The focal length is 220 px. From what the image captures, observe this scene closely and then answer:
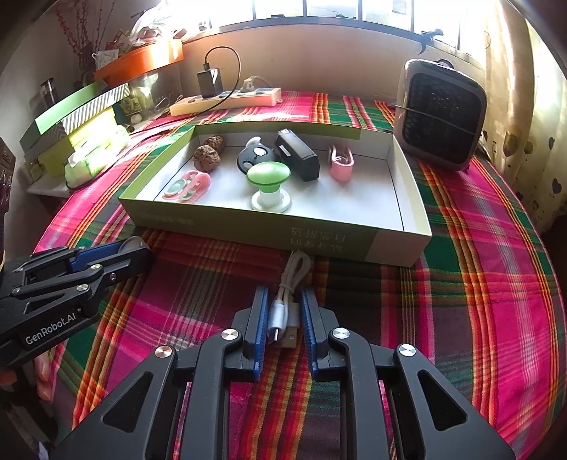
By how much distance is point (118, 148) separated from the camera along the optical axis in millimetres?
296

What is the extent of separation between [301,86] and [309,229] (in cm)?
53.5

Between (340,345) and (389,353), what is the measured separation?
0.021m

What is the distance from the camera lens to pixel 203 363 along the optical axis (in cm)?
6.1

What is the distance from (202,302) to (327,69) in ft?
1.919

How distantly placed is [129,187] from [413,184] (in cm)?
23.8

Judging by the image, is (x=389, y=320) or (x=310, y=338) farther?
(x=389, y=320)

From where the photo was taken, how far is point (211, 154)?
0.664ft

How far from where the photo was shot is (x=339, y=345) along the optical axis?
72mm

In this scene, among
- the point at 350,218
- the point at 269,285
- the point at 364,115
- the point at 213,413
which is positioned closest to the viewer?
the point at 213,413

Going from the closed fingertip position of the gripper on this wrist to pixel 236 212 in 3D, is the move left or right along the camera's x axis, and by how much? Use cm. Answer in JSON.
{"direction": "left", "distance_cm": 2.8}

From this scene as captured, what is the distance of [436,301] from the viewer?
0.117m

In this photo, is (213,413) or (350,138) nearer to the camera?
(213,413)

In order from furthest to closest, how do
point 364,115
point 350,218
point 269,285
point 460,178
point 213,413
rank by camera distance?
point 364,115
point 460,178
point 350,218
point 269,285
point 213,413

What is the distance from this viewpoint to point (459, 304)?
11.2 cm

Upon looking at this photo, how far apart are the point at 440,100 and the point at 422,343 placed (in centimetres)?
24.6

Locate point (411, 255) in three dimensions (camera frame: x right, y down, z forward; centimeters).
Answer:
(8.5, 1.2, 12.4)

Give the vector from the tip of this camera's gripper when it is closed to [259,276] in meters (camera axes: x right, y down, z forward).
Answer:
(-0.015, -0.011, 0.010)

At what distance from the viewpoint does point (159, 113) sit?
18.25 inches

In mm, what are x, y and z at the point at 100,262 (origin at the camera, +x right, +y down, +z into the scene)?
(-113, 15, 101)

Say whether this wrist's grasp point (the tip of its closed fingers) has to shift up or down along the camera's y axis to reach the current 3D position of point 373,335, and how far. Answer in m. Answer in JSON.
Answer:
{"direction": "down", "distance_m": 0.021}

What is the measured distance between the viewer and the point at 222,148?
0.759ft

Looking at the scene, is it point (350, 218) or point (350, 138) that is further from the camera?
point (350, 138)

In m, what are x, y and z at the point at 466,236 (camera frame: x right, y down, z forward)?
(0.171, -0.001, 0.149)

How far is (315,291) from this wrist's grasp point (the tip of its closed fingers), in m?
0.020

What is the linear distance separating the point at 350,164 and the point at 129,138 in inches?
16.23

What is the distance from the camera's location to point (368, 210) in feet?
0.560
